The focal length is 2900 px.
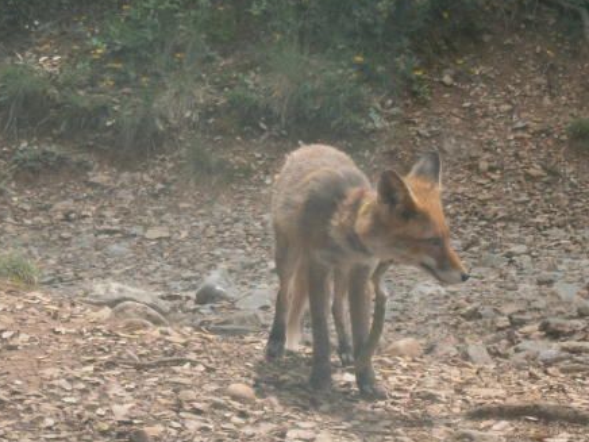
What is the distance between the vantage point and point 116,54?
2262 cm

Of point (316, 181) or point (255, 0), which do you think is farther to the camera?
point (255, 0)

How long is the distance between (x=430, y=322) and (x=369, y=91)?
5.52 meters

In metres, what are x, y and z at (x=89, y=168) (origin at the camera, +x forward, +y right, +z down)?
(21.14, -1.49, -0.38)

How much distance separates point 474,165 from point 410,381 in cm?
730

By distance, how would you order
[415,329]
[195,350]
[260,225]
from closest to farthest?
[195,350]
[415,329]
[260,225]

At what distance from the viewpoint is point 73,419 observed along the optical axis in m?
10.8

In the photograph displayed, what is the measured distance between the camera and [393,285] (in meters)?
17.7

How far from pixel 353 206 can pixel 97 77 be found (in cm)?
892

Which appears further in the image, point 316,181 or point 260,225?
point 260,225

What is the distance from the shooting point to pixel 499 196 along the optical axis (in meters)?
20.4

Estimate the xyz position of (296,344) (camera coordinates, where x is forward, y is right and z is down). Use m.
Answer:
(14.35, 0.01, 0.61)

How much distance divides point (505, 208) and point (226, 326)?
480cm

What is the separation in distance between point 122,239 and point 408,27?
4.22 m

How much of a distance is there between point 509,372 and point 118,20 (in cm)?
895

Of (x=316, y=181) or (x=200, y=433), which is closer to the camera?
(x=200, y=433)

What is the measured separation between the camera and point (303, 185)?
46.6 ft

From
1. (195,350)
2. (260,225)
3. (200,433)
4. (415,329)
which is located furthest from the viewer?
(260,225)

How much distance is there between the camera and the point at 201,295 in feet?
55.8

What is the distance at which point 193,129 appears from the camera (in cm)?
2154

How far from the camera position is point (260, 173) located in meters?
20.9

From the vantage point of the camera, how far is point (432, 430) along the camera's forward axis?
12079 mm

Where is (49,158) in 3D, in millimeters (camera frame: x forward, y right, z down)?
(21162, -1790, -454)
